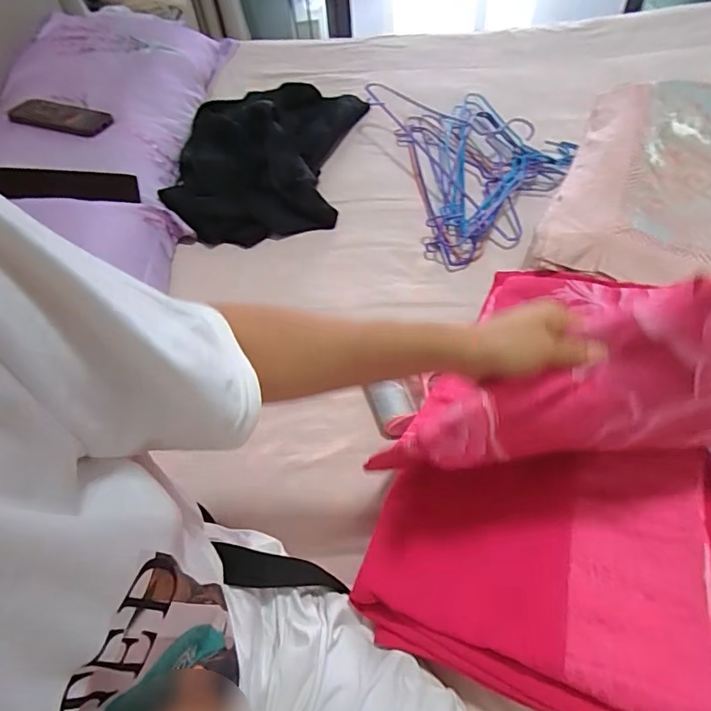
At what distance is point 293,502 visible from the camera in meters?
0.543

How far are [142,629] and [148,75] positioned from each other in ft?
3.521

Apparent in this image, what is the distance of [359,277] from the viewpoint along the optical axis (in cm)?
75.2

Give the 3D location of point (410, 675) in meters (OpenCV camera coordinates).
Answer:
(0.046, 0.268, 0.410)

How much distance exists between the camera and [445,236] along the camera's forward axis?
763 mm

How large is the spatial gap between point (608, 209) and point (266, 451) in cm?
53.2

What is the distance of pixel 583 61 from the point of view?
1.038 meters

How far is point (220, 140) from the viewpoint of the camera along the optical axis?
870 mm

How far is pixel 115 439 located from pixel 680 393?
392 mm

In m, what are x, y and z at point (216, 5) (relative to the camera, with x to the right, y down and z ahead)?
(-0.579, -1.455, 2.034)

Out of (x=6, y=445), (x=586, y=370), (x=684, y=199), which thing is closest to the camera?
(x=6, y=445)

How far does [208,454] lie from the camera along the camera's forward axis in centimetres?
57.6

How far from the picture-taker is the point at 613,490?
468mm

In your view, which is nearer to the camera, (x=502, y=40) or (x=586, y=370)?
(x=586, y=370)

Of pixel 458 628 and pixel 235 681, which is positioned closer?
pixel 235 681

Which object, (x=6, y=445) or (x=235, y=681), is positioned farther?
(x=235, y=681)

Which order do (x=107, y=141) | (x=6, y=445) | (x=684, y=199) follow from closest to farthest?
1. (x=6, y=445)
2. (x=684, y=199)
3. (x=107, y=141)

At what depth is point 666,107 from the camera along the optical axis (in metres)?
0.710

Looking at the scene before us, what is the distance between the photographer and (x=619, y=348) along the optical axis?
14.22 inches

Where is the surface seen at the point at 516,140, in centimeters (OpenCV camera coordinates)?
(28.1, -37.6, 85.5)

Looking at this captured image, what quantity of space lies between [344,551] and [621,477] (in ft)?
0.945

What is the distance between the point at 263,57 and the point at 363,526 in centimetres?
107.2

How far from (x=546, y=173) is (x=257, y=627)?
0.792 m
